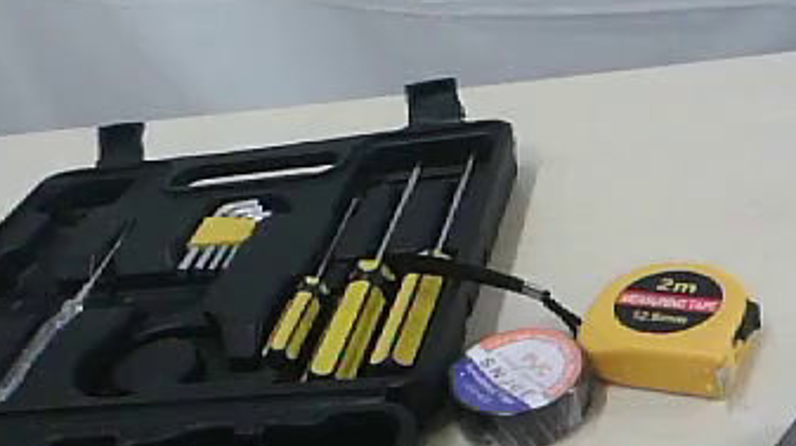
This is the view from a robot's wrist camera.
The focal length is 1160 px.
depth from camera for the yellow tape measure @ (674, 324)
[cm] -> 43.0 cm.
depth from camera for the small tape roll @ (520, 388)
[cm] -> 42.4 cm.
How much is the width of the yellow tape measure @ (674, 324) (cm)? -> 6.1 cm.
